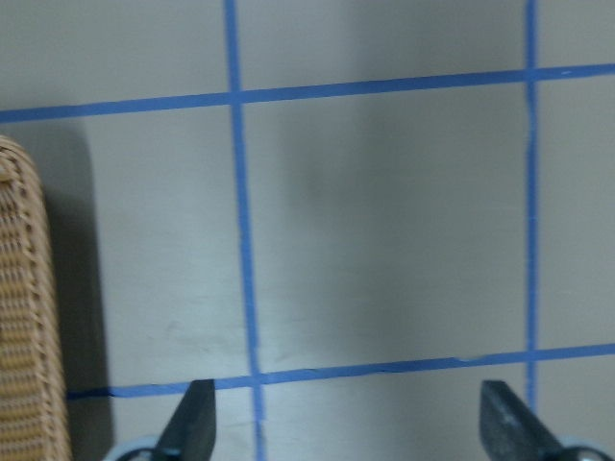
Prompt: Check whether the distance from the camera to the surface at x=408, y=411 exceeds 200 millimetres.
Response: yep

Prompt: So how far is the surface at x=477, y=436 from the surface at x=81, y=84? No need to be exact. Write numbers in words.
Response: four hundred forty-eight millimetres

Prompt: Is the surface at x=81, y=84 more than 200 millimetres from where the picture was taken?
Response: yep

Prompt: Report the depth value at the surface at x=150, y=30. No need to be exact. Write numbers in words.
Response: three hundred fifty millimetres

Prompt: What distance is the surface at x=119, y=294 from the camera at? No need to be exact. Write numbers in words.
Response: three hundred seventy-two millimetres

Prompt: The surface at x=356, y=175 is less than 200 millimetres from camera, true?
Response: nope

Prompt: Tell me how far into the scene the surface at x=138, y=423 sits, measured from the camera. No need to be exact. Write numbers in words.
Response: three hundred eighty-four millimetres

